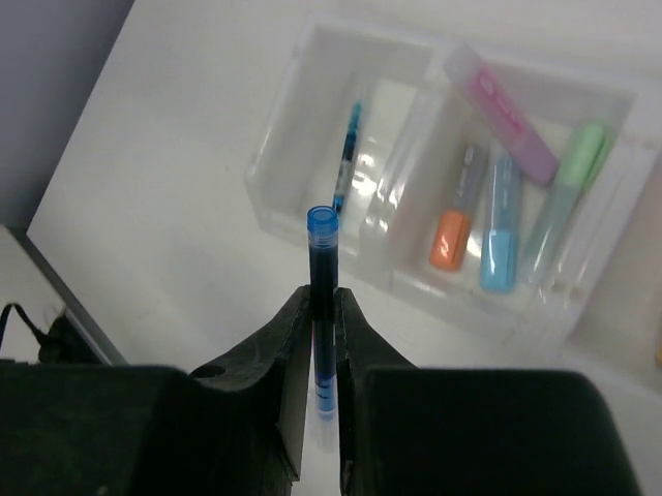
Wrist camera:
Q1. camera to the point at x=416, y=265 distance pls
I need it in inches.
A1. ~12.9 in

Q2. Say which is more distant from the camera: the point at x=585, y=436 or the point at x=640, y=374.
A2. The point at x=640, y=374

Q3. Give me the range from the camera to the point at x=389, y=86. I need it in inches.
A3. ~14.0 in

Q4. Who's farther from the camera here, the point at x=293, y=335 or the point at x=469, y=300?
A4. The point at x=469, y=300

